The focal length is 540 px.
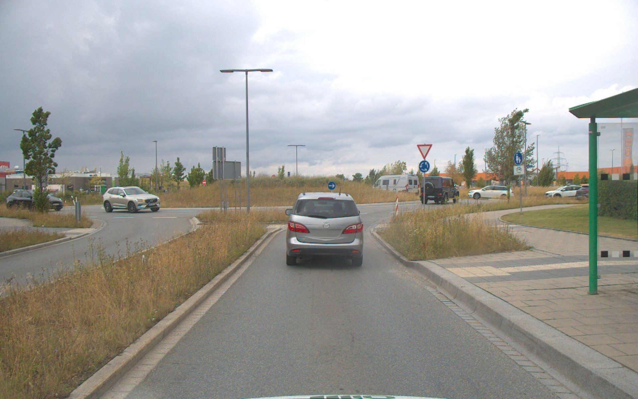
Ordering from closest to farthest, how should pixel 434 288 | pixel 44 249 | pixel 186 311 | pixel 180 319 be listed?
pixel 180 319, pixel 186 311, pixel 434 288, pixel 44 249

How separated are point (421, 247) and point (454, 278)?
3.96 meters

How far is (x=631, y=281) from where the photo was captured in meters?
7.74

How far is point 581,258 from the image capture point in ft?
34.3

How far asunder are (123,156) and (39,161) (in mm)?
48643

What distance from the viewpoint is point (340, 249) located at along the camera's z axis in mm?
11358

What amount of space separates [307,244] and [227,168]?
55.1 ft

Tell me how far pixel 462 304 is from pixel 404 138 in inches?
792

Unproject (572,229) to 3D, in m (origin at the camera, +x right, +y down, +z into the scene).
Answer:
(7.76, 0.98, 16.77)

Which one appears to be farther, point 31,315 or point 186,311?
point 186,311

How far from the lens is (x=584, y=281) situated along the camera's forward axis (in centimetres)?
801

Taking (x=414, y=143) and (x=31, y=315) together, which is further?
(x=414, y=143)

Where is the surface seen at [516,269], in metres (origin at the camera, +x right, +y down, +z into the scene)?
(3.46, 1.25, 9.65)

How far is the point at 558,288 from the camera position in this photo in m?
7.72

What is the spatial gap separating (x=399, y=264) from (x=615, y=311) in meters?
6.48

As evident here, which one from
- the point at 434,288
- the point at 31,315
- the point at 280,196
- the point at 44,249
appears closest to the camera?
the point at 31,315

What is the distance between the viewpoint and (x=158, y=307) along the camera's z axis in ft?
21.9

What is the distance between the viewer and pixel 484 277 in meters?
9.05

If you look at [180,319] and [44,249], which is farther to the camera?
[44,249]

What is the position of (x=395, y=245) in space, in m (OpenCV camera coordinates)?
(1.99, 1.33, 15.08)

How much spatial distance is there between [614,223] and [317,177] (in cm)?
2941

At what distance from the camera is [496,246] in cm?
1257

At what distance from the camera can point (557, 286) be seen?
25.6 feet
